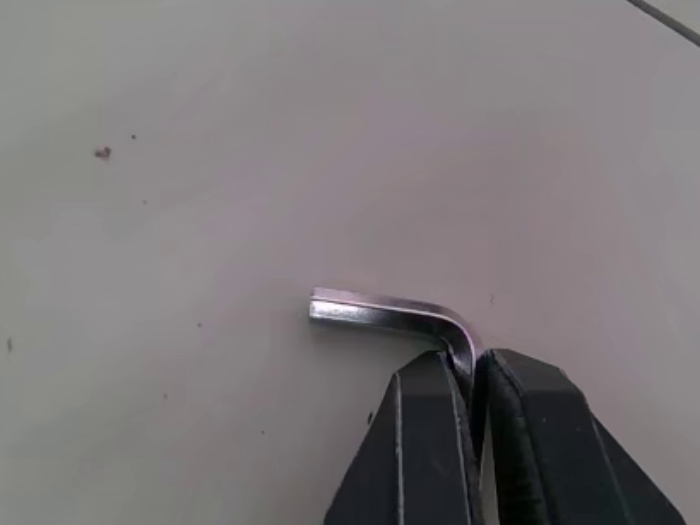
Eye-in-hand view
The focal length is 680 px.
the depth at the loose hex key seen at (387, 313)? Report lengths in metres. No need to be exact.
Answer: 0.10
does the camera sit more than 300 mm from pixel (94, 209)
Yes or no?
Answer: no
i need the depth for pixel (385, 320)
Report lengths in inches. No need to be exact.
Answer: 4
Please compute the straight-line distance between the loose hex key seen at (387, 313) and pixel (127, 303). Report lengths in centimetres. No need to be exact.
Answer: 4
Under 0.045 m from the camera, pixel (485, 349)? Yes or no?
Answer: no
